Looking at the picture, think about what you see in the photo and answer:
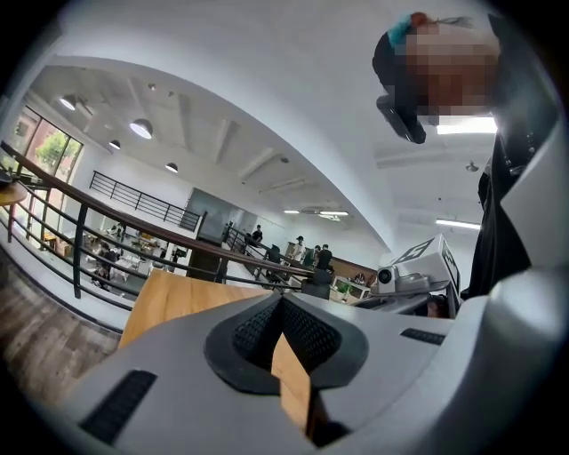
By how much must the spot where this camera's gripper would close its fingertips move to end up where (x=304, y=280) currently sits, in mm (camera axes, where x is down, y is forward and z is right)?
(554, 1410, 250)

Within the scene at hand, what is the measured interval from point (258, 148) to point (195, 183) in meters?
3.710

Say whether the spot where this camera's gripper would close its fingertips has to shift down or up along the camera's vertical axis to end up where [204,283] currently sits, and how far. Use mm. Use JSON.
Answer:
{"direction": "down", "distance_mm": 331}

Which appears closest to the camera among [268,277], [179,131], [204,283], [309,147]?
[204,283]

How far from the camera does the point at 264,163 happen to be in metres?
4.438

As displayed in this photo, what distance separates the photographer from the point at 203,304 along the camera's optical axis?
61.2 centimetres

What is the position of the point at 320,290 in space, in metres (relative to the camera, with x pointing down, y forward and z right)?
(0.755, 1.542, 0.466)

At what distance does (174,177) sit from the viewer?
5079mm

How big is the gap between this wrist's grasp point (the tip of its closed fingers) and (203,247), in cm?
105.9

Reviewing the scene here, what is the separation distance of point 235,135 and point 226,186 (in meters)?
3.082

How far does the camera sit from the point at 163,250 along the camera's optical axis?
5746mm

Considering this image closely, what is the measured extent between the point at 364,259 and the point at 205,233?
23.295 ft

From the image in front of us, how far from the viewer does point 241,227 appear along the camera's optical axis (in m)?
7.013

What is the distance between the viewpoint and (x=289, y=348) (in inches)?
20.90

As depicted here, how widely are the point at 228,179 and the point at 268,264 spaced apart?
6.165m

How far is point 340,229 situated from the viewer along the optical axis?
5462 mm

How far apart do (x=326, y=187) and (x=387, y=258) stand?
3906 millimetres

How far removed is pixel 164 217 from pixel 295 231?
6.407m

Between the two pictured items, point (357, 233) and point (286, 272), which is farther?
point (357, 233)

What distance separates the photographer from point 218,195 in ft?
19.887

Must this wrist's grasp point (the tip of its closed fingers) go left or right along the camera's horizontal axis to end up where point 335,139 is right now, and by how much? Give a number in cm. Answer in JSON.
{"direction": "right", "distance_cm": 76.0}

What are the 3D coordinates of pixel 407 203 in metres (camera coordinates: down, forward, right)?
(-0.727, 2.923, 3.483)

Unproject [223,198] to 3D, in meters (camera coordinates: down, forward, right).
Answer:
(-1.495, 6.196, -2.887)

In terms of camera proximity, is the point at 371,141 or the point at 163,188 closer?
the point at 371,141

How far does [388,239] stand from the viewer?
318.8 cm

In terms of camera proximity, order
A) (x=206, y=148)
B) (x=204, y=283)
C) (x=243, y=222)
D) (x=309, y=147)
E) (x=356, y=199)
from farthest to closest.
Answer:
(x=243, y=222) > (x=206, y=148) > (x=356, y=199) > (x=309, y=147) > (x=204, y=283)

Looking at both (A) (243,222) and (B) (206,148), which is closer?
(B) (206,148)
